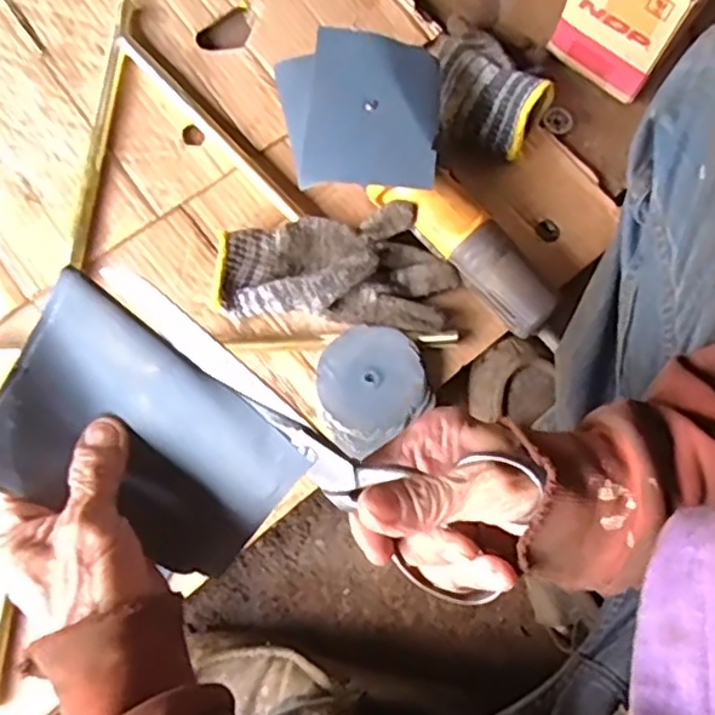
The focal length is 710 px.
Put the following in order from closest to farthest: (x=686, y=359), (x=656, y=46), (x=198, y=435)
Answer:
(x=198, y=435) < (x=686, y=359) < (x=656, y=46)

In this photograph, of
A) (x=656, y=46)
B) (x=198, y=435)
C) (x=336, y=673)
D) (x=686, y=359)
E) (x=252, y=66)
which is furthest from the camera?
(x=252, y=66)

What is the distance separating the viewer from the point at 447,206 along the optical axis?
24.85 inches

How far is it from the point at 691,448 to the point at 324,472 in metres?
0.174

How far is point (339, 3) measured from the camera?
732mm

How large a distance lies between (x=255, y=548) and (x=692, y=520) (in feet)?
1.539

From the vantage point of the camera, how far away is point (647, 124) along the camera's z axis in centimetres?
42.0

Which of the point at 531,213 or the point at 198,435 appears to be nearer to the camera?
the point at 198,435

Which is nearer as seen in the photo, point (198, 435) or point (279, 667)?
point (198, 435)

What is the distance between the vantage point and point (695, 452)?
13.21 inches

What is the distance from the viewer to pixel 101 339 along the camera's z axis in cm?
35.5

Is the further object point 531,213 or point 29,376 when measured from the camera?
point 531,213

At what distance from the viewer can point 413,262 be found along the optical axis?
2.178 feet

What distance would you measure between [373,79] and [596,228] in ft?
0.840

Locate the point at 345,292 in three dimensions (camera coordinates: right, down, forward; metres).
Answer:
(-0.010, -0.058, 0.643)

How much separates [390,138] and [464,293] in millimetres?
156

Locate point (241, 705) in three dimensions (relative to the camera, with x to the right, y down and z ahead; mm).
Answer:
(-96, 290, 595)

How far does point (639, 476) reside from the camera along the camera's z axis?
329 millimetres

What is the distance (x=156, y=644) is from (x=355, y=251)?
407 mm

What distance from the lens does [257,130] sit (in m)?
0.702

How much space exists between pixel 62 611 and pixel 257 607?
35.8 centimetres

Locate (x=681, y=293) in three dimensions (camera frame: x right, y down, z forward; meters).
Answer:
(0.186, -0.037, 0.411)

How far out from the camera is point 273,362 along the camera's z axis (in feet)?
2.172
